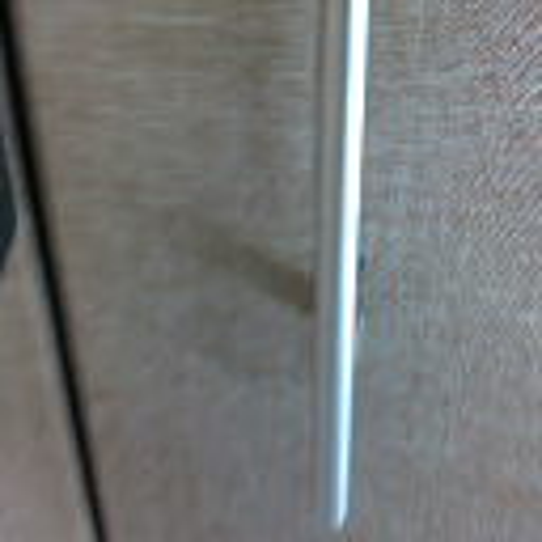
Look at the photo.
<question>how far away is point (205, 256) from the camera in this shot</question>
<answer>18.7 centimetres.</answer>
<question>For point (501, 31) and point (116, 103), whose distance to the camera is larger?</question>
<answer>Point (116, 103).</answer>
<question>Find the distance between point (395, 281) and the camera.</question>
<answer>17.8 centimetres.</answer>
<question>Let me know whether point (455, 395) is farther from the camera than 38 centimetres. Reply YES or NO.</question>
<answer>NO.</answer>
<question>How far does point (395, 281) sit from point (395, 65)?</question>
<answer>5.3 centimetres.</answer>
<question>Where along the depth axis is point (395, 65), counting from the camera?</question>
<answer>15.6 centimetres.</answer>
